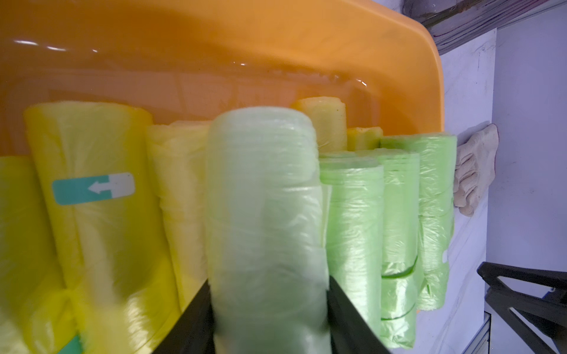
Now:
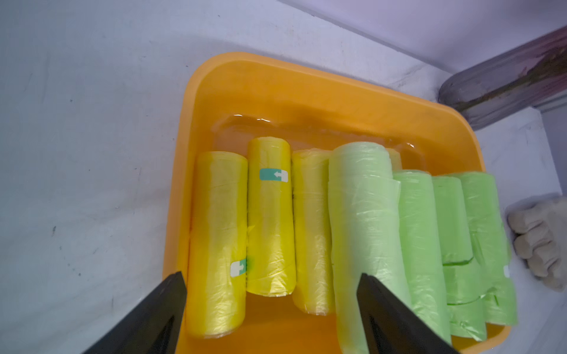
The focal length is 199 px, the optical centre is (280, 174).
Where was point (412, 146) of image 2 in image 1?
[364, 84]
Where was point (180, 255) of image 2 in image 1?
out of view
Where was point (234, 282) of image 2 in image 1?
out of view
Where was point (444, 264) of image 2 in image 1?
[384, 277]
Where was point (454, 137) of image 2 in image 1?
[417, 72]
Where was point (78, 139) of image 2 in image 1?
out of view
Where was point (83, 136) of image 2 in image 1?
out of view
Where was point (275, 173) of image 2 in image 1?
[93, 187]
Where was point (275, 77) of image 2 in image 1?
out of view
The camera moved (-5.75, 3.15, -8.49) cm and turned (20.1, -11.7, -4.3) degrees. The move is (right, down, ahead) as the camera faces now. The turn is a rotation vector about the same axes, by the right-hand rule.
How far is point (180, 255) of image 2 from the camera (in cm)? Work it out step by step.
In image 1: out of view, so can't triangulate
Estimated depth ≈ 12.8 cm
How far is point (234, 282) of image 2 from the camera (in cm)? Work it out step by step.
In image 1: out of view, so can't triangulate
Estimated depth ≈ 14.8 cm
